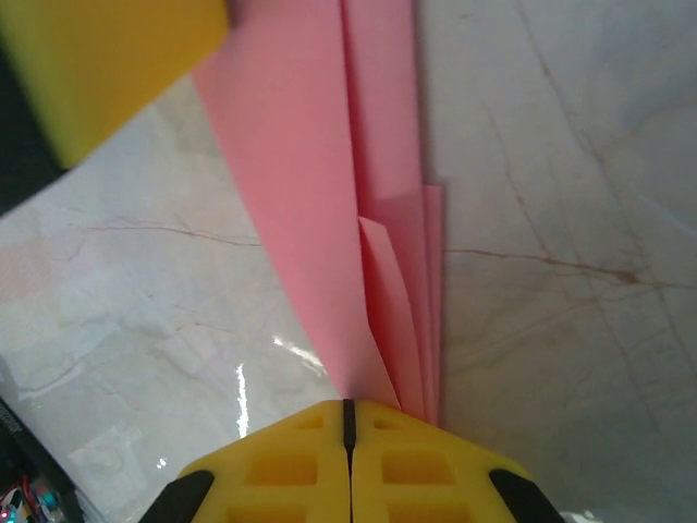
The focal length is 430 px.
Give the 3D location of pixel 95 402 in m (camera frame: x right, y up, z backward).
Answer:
(-0.126, -0.071, -0.215)

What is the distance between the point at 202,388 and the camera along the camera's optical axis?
5.47 inches

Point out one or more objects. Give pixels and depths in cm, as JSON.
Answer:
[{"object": "paper plane", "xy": [328, 163], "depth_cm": 7.5}]

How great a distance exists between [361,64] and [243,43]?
2.5 centimetres

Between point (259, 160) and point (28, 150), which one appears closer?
point (28, 150)

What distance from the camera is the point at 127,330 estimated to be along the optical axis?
15.9 cm

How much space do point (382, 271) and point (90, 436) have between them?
0.246m

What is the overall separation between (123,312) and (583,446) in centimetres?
14.8

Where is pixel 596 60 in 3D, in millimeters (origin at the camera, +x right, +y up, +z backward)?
(30, 24, -50)

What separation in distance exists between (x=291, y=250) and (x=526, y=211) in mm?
47

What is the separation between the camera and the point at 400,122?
0.215 feet

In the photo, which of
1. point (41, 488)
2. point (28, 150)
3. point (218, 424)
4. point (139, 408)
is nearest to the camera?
point (28, 150)

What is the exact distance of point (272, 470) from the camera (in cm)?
7.0

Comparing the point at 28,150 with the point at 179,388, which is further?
the point at 179,388

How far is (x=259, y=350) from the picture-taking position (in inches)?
4.40

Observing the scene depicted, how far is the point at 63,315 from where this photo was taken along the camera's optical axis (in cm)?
19.8

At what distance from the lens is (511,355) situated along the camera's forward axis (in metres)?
0.069

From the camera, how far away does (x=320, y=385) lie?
10.2 centimetres
